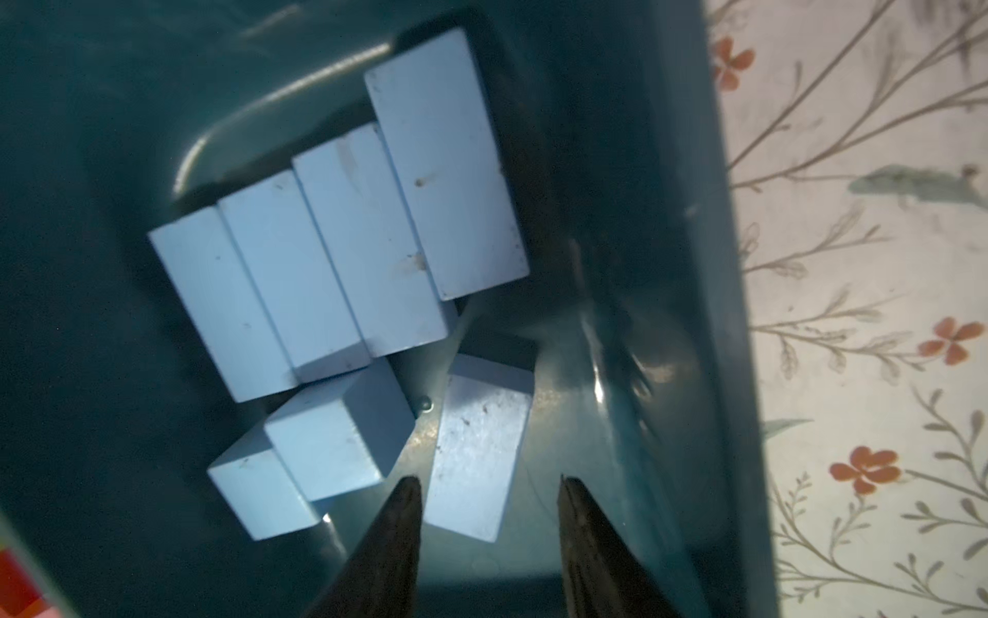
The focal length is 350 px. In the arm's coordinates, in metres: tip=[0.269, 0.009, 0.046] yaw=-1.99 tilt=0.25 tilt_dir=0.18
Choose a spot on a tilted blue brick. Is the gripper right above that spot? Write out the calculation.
Tilted blue brick: at (481, 428)
Where the gripper would land: (500, 453)
Offset right in the image ≈ -0.007 m
Offset up in the image ≈ 0.008 m
Image right, in the arm's axes = (cos(yaw), sin(yaw)) = (cos(-1.99), sin(-1.99)) = (-0.407, -0.913)
Image up, in the arm's axes = (-sin(yaw), cos(yaw)) = (0.913, -0.407)
Move = offset right × image right + offset up × image up = -0.007 × (-0.407, -0.913) + 0.008 × (0.913, -0.407) = (0.010, 0.003) m
Target = tip + move = (0.269, 0.009) + (0.010, 0.003) = (0.279, 0.012) m
Distance to move = √(0.010² + 0.003²) = 0.010 m
Lined up (within 0.02 m)? 0.010 < 0.02, so yes
